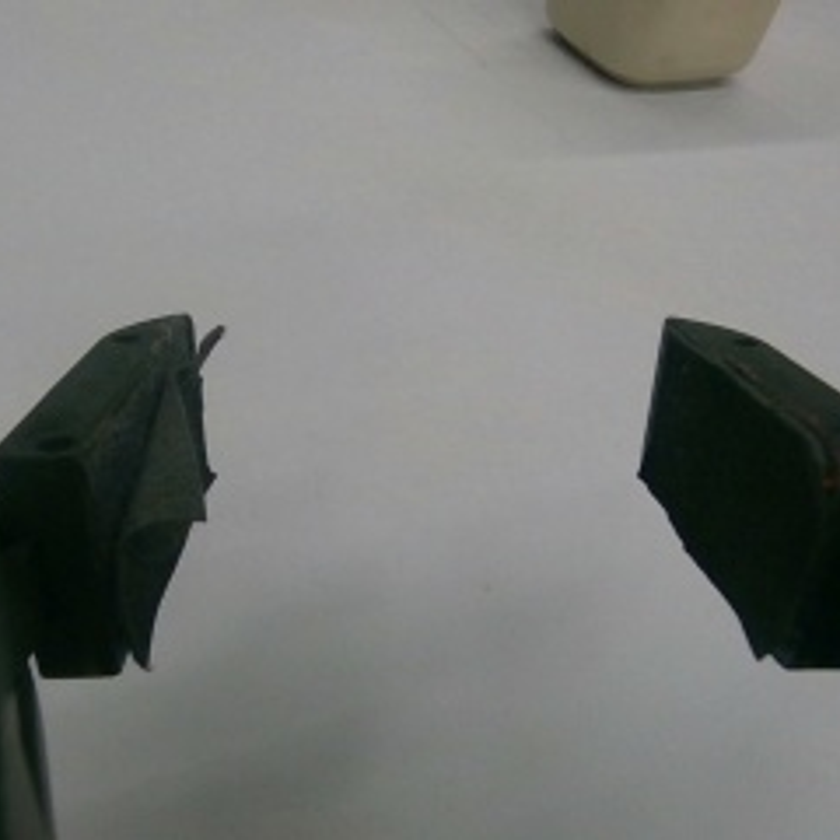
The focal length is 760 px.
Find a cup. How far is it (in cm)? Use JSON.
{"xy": [666, 40], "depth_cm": 31.4}
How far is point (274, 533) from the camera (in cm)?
15.5
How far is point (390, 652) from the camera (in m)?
0.141
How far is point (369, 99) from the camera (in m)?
0.295
